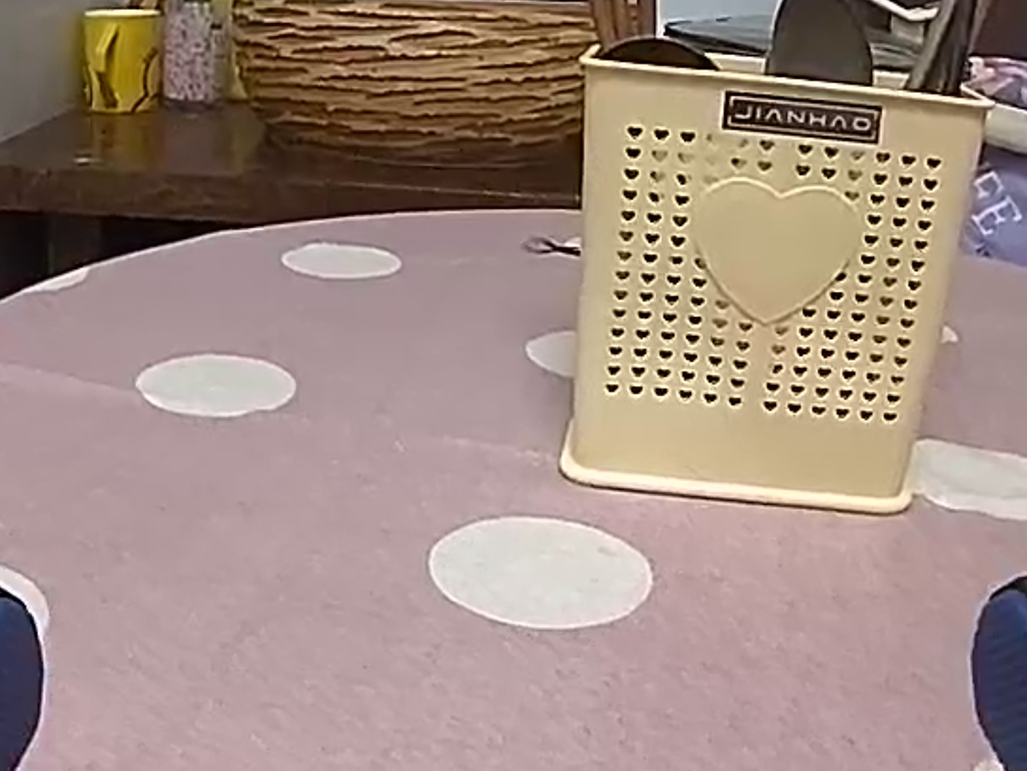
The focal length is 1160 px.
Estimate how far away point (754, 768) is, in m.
0.269
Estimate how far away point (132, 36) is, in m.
1.147
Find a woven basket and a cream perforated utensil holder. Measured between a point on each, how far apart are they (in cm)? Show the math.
Woven basket: pixel (385, 66), depth ≈ 91.4 cm
Cream perforated utensil holder: pixel (771, 236), depth ≈ 38.7 cm
Difference across the image ≈ 23.3 cm
Depth difference = 91.4 - 38.7 = 52.7 cm
Straight-line distance = √(difference across the image² + depth difference²) = √(23.3² + 52.7²) = 57.6 cm
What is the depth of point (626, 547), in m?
0.380
